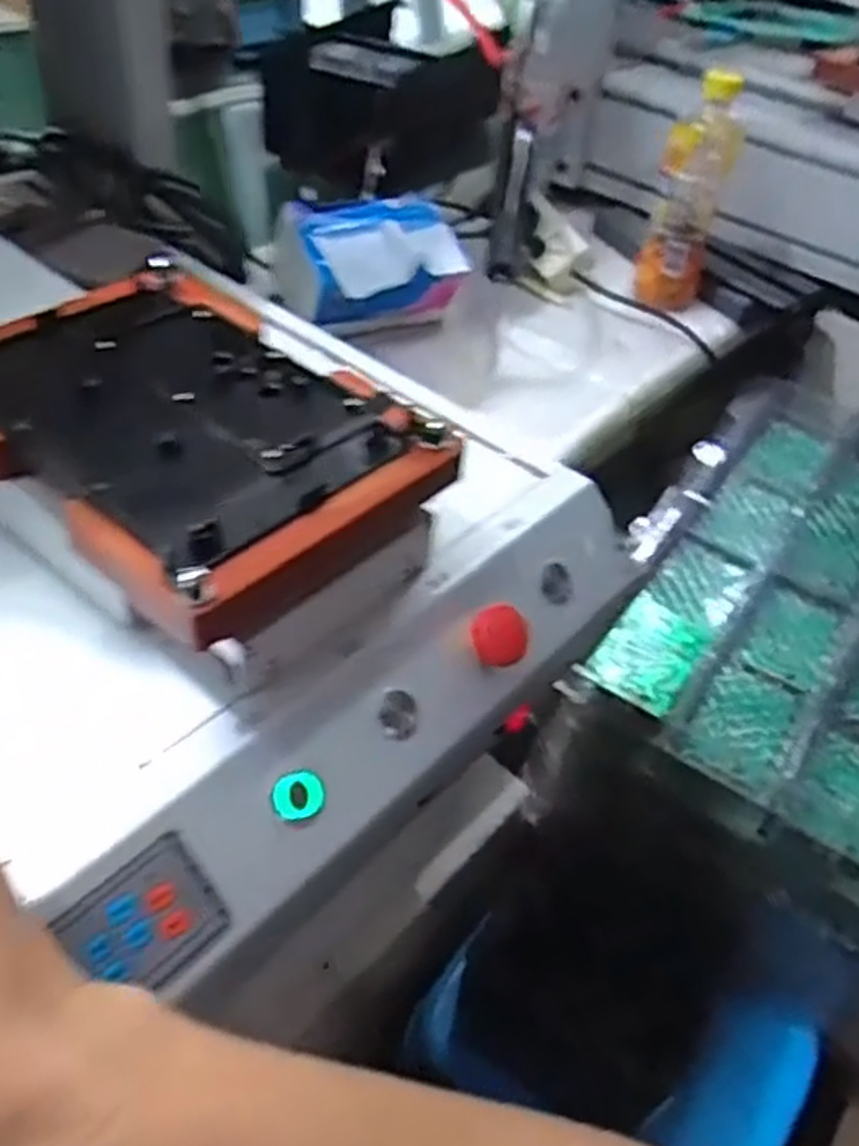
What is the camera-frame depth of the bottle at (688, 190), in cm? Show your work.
Opposite edges: (725, 68), (656, 308)
Physical size across the line of sight ≈ 24.0 cm
Size in the image = √((725 - 656)² + (308 - 68)²) = 250 px
Focal length ≈ 950 px
Depth = focal length × physical size / size in the image = 950 × 24.0 / 250 = 91.2 cm
